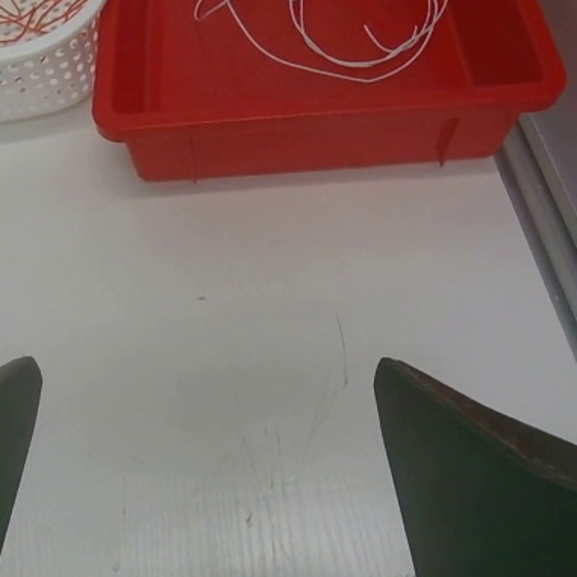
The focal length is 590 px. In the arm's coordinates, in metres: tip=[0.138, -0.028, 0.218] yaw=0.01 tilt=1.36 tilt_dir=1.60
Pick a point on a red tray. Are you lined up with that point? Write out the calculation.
Red tray: pixel (293, 126)
Spot straight below the gripper: (235, 504)
Error right in the image ≈ 0.042 m
Error up in the image ≈ 0.215 m
Image right, in the arm's axes = (cos(yaw), sin(yaw)) = (cos(0.01), sin(0.01)) = (1.000, 0.010)
Image up, in the arm's axes = (-sin(yaw), cos(yaw)) = (-0.010, 1.000)
Move = error right * image right + error up * image up = 0.042 * (1.000, 0.010) + 0.215 * (-0.010, 1.000) = (0.040, 0.215) m
Target = tip + move = (0.138, -0.028) + (0.040, 0.215) = (0.178, 0.187) m
Distance to move = sqrt(0.040^2 + 0.215^2) = 0.219 m
Lined up (within 0.02 m)? 0.219 >= 0.02, so no
